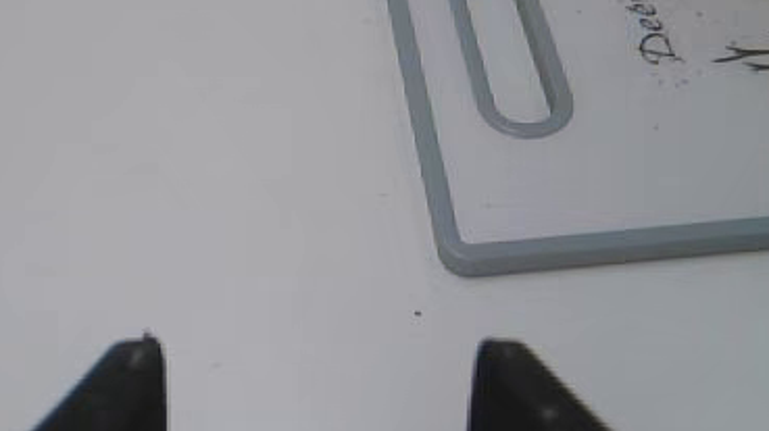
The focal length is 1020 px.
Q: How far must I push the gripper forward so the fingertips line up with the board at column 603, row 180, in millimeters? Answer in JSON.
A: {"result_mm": 276}
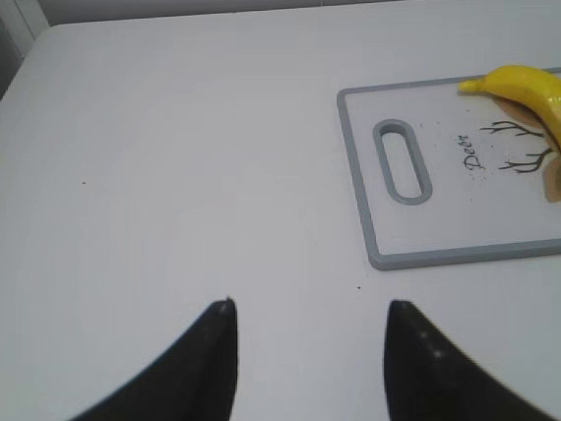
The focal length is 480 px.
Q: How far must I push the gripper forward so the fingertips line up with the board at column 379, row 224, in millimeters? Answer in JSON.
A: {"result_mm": 279}
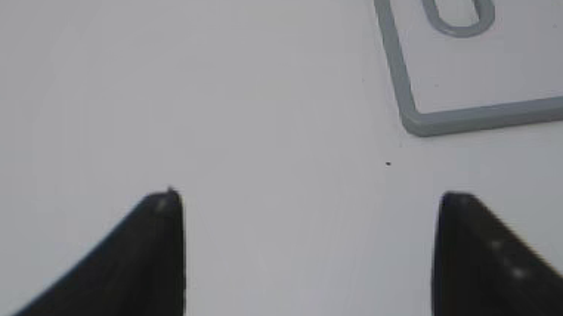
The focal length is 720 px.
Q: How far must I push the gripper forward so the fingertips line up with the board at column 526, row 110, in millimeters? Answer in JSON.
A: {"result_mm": 251}
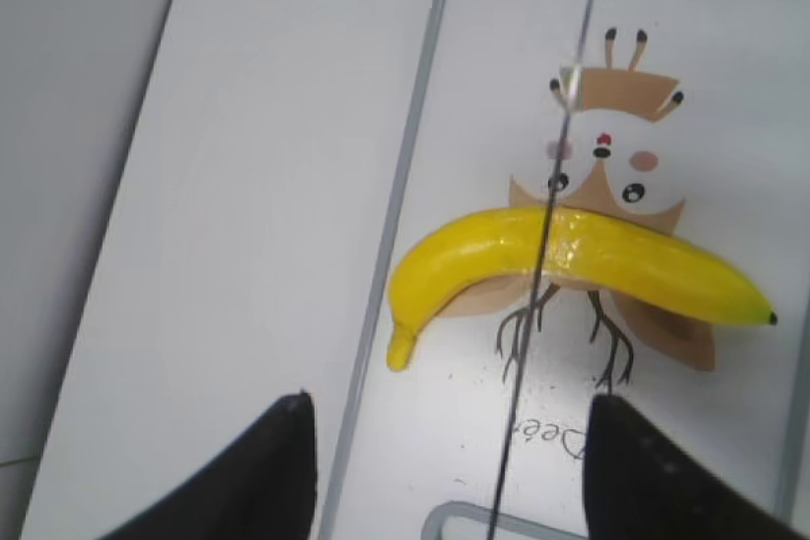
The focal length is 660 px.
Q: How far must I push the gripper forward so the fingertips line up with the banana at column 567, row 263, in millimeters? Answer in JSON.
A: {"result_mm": 193}
